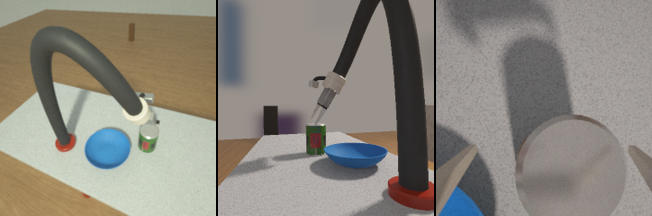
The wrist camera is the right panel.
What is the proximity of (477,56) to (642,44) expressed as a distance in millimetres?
219

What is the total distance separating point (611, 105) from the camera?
254mm

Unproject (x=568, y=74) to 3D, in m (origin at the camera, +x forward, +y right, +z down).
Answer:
(0.254, 0.031, -0.043)

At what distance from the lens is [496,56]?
247mm

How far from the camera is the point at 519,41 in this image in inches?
9.99

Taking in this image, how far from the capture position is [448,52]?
0.788 ft

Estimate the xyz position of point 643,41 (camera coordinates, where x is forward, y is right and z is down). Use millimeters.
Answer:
(277, 140, -93)

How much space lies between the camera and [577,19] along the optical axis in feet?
0.886

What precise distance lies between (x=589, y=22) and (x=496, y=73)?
14.1 cm

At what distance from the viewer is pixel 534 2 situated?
0.874ft

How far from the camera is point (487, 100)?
23.6 centimetres

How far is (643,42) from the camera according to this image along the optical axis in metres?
0.277

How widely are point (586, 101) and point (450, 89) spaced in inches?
6.22

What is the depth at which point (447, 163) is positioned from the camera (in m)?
0.098

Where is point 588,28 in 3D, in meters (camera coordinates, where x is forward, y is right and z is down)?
(0.270, 0.060, -0.106)
